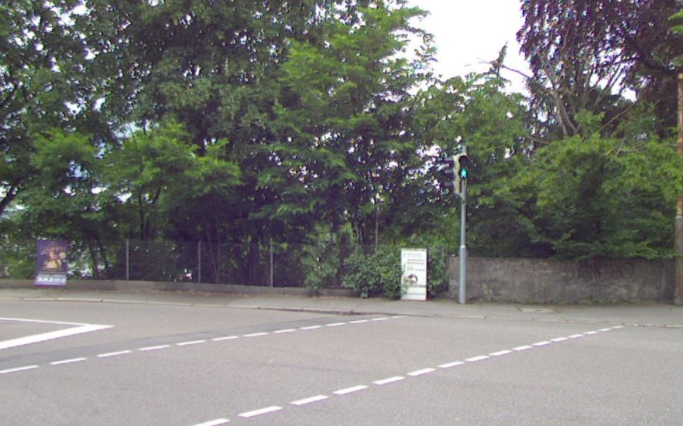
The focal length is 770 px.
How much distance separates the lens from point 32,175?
21411 mm

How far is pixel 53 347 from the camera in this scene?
1077cm

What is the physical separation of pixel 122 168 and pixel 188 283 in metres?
3.40

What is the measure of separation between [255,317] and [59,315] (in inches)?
153

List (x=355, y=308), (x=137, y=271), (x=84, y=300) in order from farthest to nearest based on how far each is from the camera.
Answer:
(x=137, y=271) > (x=84, y=300) > (x=355, y=308)

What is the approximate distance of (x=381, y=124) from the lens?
1893cm

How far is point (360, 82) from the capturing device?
1836cm

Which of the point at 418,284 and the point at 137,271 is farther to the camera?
the point at 137,271

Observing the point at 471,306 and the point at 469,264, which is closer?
the point at 471,306

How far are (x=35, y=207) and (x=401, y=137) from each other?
9.73 meters

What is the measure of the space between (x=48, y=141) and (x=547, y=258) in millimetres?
12489

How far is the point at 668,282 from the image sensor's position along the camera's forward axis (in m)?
18.3

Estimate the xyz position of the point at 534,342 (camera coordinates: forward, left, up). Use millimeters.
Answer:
(11632, -2865, -1868)

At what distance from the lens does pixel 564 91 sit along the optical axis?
23.6 meters

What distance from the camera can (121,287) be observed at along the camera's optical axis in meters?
19.7

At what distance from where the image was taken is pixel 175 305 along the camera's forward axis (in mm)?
17010

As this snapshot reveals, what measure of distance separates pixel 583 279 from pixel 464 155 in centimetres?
400

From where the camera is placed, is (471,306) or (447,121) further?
(447,121)

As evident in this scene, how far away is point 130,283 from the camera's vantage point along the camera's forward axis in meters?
19.8

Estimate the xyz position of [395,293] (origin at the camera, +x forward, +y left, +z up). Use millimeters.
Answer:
(17943, -1229, -1802)

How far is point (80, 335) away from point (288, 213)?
24.8 feet

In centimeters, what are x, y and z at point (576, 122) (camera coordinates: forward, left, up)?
(2073, -613, 227)

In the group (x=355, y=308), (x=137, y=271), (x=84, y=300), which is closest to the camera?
(x=355, y=308)
